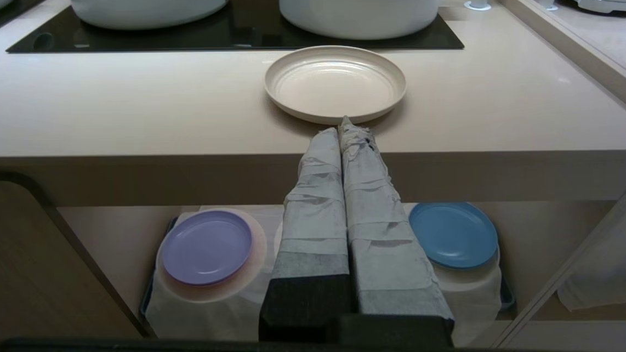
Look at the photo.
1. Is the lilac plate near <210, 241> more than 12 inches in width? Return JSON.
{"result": false}
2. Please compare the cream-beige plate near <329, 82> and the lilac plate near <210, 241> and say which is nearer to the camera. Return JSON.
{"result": "cream-beige plate"}
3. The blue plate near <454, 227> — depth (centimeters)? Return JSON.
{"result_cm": 80.7}
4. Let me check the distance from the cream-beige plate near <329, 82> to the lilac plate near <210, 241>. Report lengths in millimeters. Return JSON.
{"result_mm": 478}
